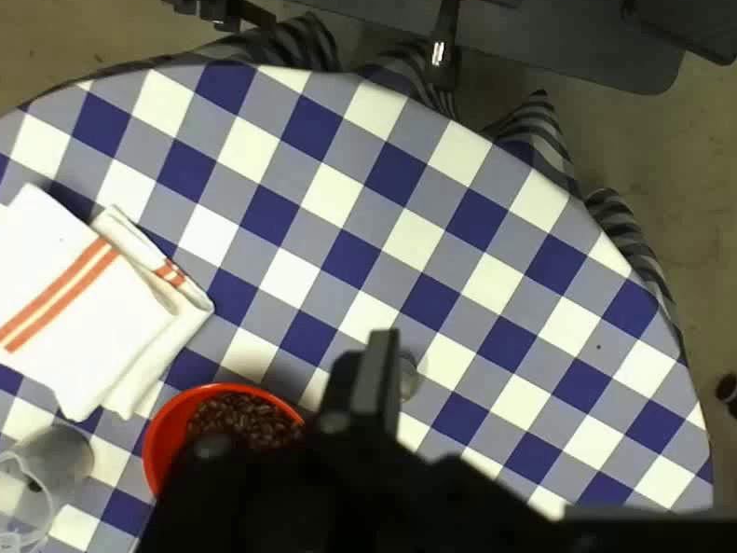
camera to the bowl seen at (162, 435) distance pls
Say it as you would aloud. sixty-six centimetres
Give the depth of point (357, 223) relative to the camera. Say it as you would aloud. sixty-one centimetres
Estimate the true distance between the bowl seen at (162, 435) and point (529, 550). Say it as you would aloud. sixty-three centimetres
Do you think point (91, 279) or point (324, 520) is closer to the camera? point (324, 520)
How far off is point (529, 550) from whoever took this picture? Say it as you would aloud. eight centimetres
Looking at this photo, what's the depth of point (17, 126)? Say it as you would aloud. sixty-four centimetres
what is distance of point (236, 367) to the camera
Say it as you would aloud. sixty-six centimetres
